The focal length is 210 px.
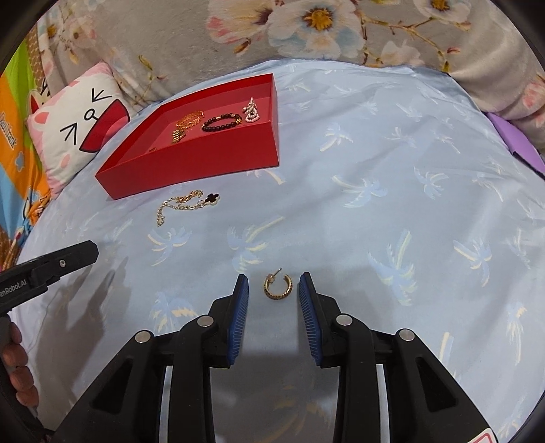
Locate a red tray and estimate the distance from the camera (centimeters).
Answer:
[191, 164], 20.0 centimeters

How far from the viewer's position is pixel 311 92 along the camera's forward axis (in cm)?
31.7

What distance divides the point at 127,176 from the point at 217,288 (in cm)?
18.8

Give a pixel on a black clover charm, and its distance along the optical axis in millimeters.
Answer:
(212,198), 191 millimeters

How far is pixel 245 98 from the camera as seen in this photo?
1.142ft

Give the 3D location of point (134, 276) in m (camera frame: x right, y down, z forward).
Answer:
(-0.122, 0.041, 0.152)

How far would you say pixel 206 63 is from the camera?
41.6 cm

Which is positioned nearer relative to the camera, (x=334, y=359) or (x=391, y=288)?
(x=334, y=359)

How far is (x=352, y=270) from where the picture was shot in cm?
12.7

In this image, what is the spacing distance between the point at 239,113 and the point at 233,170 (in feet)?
0.570

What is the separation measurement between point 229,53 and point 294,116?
13.27 inches

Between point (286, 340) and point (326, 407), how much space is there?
47 mm

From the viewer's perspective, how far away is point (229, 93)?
0.339 meters

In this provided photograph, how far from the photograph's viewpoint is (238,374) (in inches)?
3.88

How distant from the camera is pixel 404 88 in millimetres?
269

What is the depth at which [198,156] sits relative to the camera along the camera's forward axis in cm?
19.3

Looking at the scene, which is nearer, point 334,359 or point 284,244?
point 334,359

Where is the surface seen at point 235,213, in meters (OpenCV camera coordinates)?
(-0.032, -0.013, 0.176)

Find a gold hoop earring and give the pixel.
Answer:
(278,285)

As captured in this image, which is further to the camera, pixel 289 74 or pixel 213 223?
pixel 289 74
